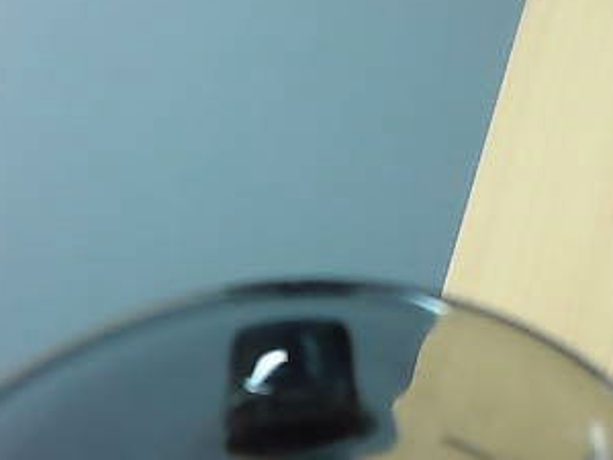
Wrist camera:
does the spot at pixel (x=270, y=109) exceed 3 ft in distance from the camera
A. No
B. Yes
Answer: B.
Give me the range from the camera to the spot at pixel (x=379, y=58).
A. 6 ft
B. 11 ft
C. 19 ft
Answer: A.
Find the distance between the spot at pixel (x=219, y=84) and the spot at pixel (x=379, y=58).
A. 2 ft
B. 1 ft
Answer: B.
Checking: how far is the spot at pixel (x=156, y=37) from my camera right now?
A. 8 ft
B. 6 ft
Answer: B.
